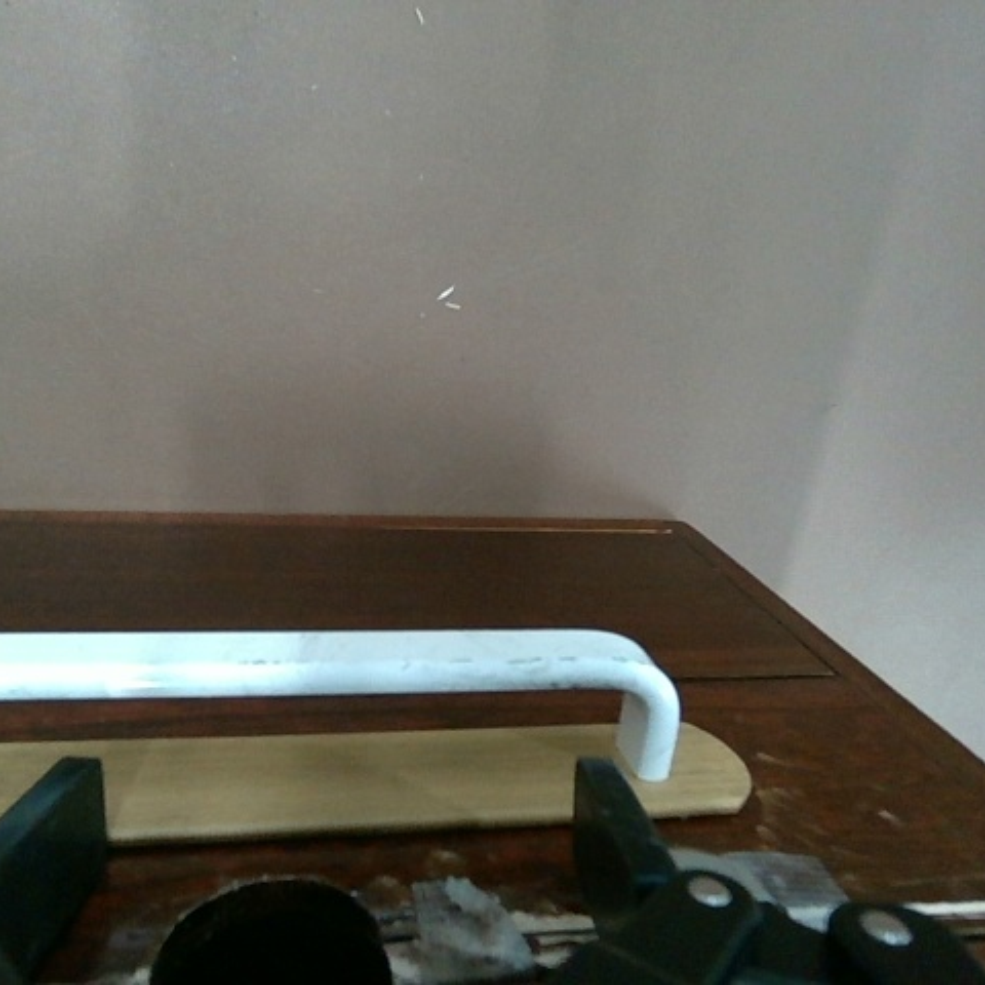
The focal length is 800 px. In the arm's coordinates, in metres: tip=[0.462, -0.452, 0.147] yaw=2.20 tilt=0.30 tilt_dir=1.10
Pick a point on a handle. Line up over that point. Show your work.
Handle: pixel (251, 665)
Going straight down, the gripper lands at: (340, 802)
Offset right in the picture ≈ -0.016 m
Offset up in the picture ≈ 0.036 m
Picture right, in the arm's axes = (cos(yaw), sin(yaw)) = (cos(2.20), sin(2.20)) = (-0.589, 0.808)
Picture up, in the arm's axes = (-sin(yaw), cos(yaw)) = (-0.808, -0.589)
Move = offset right × picture right + offset up × picture up = -0.016 × (-0.589, 0.808) + 0.036 × (-0.808, -0.589) = (-0.020, -0.034) m
Goal = tip + move = (0.462, -0.452) + (-0.020, -0.034) = (0.442, -0.486) m
Distance to move = √((-0.020)² + (-0.034)²) = 0.039 m
Lined up before the move (within 0.02 m)? 0.039 ≥ 0.02, so no
